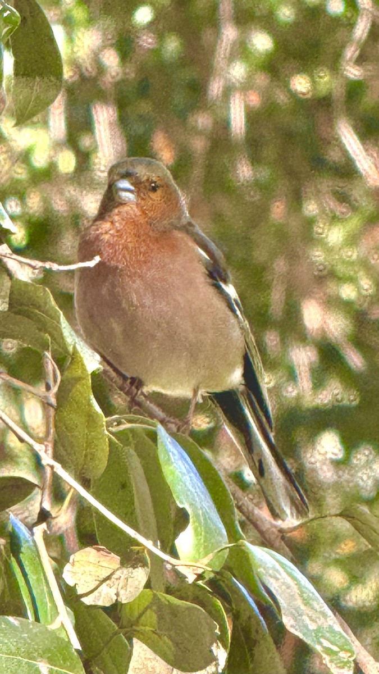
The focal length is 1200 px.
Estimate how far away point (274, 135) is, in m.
0.45
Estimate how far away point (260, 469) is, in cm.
43.1
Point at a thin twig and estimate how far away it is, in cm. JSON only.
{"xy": [49, 430], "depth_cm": 37.8}
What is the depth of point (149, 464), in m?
0.40
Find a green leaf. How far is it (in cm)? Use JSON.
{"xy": [191, 501], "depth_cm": 37.7}
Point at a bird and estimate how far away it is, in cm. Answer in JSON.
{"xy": [177, 316], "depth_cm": 45.4}
